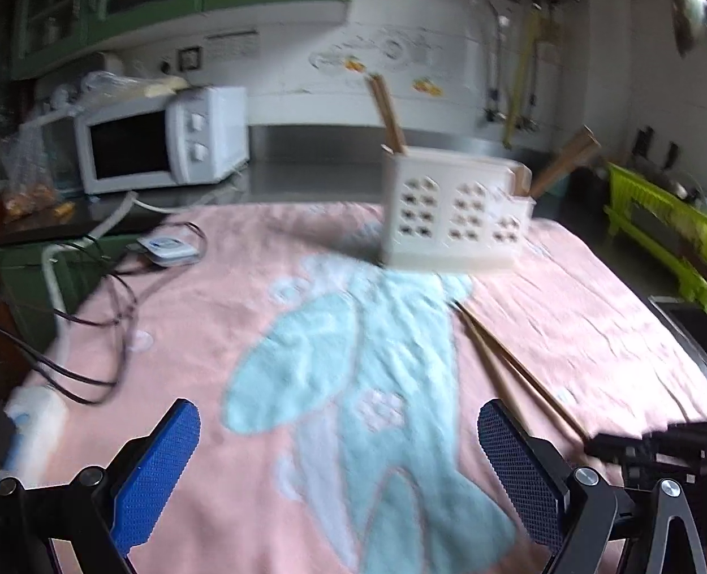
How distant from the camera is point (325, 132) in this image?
1.058 meters

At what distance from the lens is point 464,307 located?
372 mm

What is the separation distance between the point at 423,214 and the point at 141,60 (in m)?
1.170

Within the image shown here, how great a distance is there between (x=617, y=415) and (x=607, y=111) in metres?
1.162

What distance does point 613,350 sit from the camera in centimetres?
31.4

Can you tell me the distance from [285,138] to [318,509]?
3.598ft

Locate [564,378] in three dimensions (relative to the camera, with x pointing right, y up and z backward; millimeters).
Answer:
(202, -84, -281)

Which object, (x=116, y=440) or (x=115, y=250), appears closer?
(x=116, y=440)

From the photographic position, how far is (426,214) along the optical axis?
40.1cm

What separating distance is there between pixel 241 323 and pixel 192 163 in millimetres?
609

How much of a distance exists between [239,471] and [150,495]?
146 millimetres

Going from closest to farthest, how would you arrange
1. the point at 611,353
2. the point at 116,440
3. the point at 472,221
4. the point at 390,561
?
1. the point at 390,561
2. the point at 116,440
3. the point at 611,353
4. the point at 472,221

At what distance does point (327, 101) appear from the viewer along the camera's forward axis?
3.345ft

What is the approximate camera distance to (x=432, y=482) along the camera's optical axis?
0.654 feet

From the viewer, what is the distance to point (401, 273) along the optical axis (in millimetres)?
428

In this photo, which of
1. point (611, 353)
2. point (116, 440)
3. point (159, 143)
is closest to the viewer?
point (116, 440)

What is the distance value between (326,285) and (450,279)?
15.3 centimetres

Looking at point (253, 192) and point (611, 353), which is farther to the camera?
point (253, 192)

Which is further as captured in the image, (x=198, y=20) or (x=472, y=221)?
(x=198, y=20)

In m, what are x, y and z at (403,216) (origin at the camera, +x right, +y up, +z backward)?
(0.059, 0.083, -0.403)

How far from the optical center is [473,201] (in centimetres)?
38.8

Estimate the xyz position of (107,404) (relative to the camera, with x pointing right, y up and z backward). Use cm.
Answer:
(-20.1, -9.4, -22.1)

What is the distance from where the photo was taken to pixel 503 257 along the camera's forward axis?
43.5 cm
